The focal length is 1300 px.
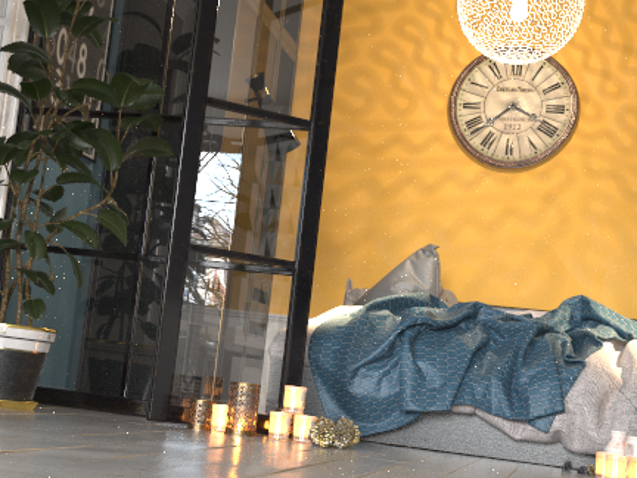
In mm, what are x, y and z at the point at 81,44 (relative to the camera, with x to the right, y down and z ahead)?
(-996, -818, 5427)

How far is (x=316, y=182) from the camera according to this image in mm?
5128

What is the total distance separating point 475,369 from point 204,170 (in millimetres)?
1419

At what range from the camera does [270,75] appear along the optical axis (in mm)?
5032

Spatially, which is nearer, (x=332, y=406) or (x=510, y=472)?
(x=510, y=472)

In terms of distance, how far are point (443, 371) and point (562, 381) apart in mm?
465

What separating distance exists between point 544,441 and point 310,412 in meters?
0.96

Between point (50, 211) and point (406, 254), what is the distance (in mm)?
3302

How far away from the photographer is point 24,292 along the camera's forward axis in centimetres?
486

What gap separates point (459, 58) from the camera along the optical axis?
25.7 ft

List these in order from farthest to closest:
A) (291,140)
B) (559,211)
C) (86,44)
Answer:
(559,211)
(86,44)
(291,140)

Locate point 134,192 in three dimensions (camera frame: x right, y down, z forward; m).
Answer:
(-0.75, -0.19, 5.30)

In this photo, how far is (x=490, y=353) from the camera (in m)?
5.51

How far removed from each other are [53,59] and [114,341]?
1.23 m

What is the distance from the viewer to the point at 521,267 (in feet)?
25.0

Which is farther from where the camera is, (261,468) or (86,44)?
(86,44)

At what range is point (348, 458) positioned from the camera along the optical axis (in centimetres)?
412

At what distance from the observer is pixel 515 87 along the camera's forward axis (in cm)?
771

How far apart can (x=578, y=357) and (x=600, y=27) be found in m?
2.86

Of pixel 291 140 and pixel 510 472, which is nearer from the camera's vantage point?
pixel 510 472

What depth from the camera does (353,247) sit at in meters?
7.81

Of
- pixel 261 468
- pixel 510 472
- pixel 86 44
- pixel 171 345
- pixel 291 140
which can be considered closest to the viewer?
pixel 261 468

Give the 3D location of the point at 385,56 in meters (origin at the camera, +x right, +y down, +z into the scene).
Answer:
(0.39, -1.09, 7.92)
